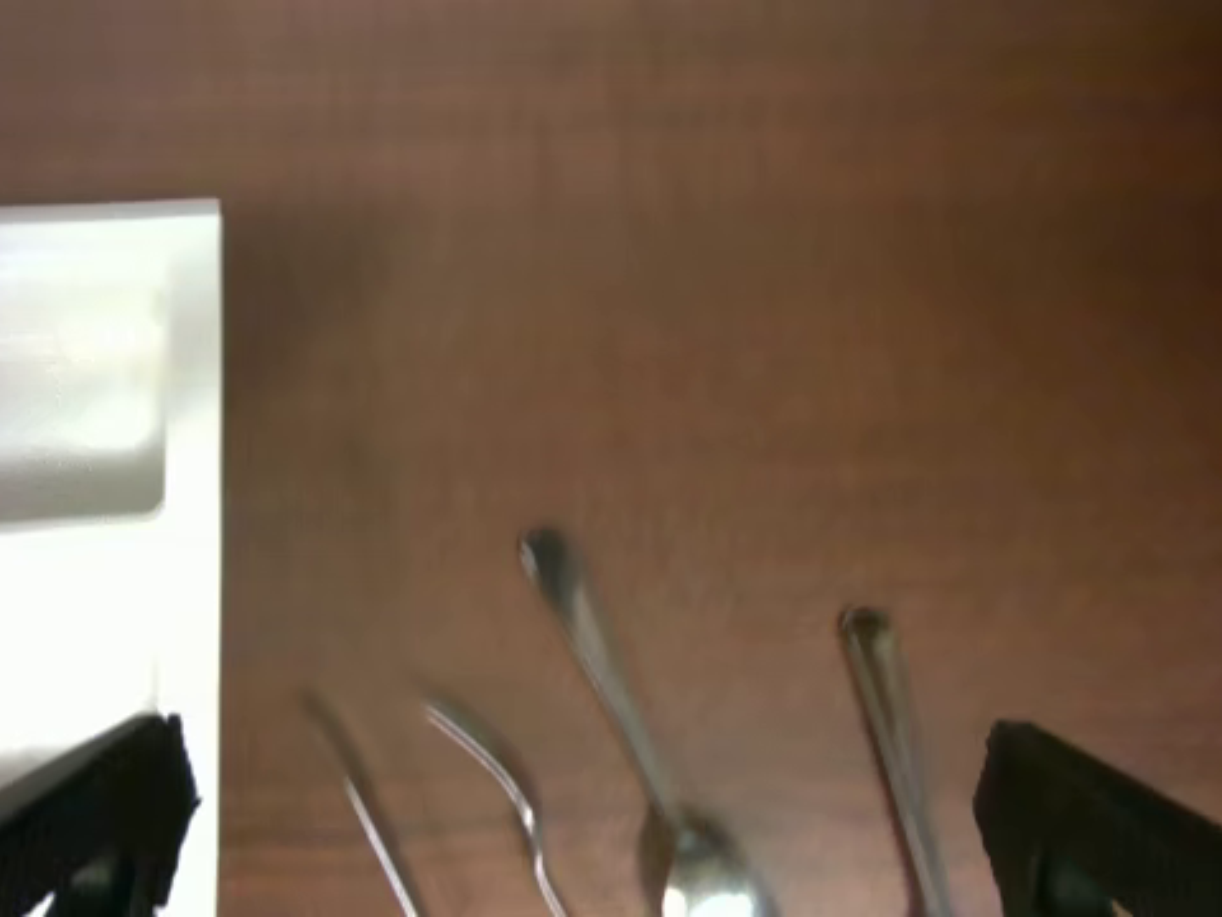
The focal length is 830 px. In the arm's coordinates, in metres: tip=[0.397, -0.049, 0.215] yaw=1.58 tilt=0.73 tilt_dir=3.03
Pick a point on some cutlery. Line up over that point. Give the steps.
Cutlery: at (630, 739)
Going straight down, the gripper lands at: (512, 723)
Gap right in the picture ≈ 0.045 m
Gap up in the picture ≈ -0.005 m
Picture right, in the arm's axes = (cos(yaw), sin(yaw)) = (cos(1.58), sin(1.58)) = (-0.009, 1.000)
Picture up, in the arm's axes = (-sin(yaw), cos(yaw)) = (-1.000, -0.009)
Move = gap right × picture right + gap up × picture up = 0.045 × (-0.009, 1.000) + (-0.005) × (-1.000, -0.009) = (0.005, 0.045) m
Goal = tip + move = (0.397, -0.049) + (0.005, 0.045) = (0.402, -0.004) m
Distance to move = √(0.005² + 0.045²) = 0.045 m
Lined up already (within 0.02 m)? 0.045 ≥ 0.02, so no
